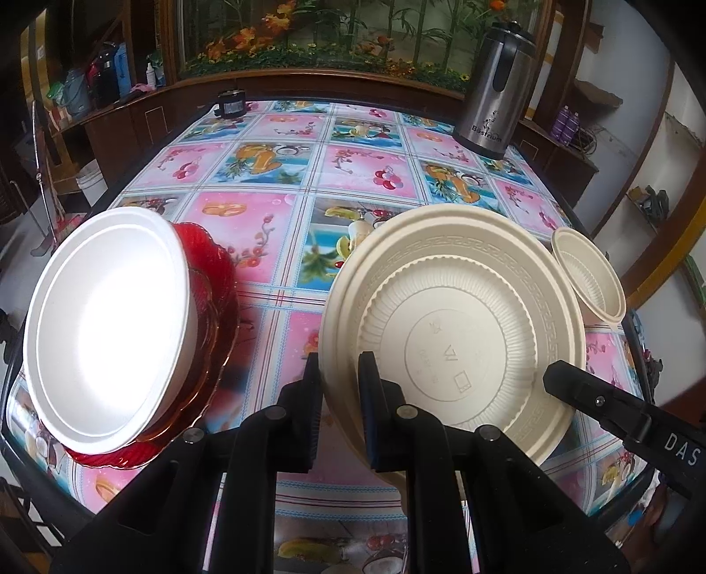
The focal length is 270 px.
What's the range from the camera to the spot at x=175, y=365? approximately 9.7 cm
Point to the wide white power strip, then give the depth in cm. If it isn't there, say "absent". absent
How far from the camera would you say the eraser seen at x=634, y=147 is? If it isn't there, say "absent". absent
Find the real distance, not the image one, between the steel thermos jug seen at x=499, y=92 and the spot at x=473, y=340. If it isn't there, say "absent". approximately 49.5 cm
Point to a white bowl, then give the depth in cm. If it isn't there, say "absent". x=110, y=327, 15.5 cm
